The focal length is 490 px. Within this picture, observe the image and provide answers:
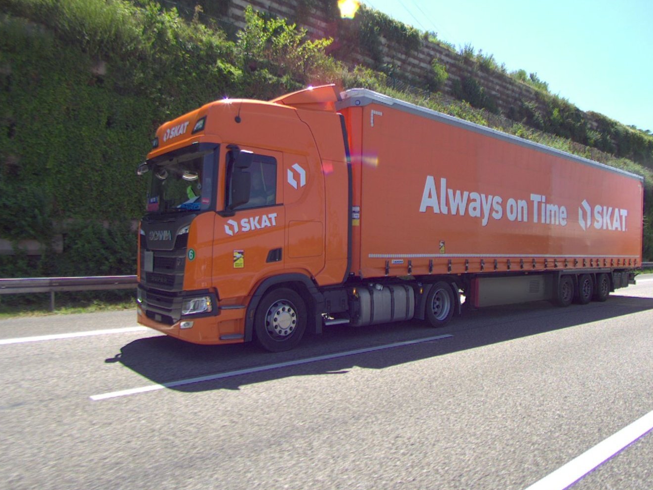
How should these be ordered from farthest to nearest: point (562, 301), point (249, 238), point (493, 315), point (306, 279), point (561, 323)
point (562, 301) → point (493, 315) → point (561, 323) → point (306, 279) → point (249, 238)

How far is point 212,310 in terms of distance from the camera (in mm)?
6983

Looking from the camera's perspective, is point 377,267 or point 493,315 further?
point 493,315

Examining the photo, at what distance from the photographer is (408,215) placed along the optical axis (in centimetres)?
879

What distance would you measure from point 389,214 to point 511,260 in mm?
4181

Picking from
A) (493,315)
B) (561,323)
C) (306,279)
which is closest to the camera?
(306,279)

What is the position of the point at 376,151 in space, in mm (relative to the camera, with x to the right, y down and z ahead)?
(842, -1524, 8321)

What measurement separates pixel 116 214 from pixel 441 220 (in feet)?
34.2

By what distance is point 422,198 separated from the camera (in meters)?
9.05

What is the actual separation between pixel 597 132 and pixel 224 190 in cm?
5693

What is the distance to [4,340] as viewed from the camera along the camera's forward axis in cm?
787

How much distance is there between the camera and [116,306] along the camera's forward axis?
1161 centimetres

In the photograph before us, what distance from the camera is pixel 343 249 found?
7861 millimetres

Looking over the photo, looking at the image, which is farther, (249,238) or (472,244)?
(472,244)

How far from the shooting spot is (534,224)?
11859mm

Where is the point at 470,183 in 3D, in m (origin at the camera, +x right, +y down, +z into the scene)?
(2.93, -1.22, 10.03)

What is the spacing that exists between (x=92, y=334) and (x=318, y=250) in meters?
4.07

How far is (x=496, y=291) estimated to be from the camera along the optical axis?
430 inches

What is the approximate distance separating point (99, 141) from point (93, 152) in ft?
1.42

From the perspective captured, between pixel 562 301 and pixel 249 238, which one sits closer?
pixel 249 238

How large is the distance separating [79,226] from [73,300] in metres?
2.34

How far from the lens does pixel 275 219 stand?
7.02 meters

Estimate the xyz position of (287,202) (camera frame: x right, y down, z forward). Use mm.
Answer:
(-579, -603, 7319)
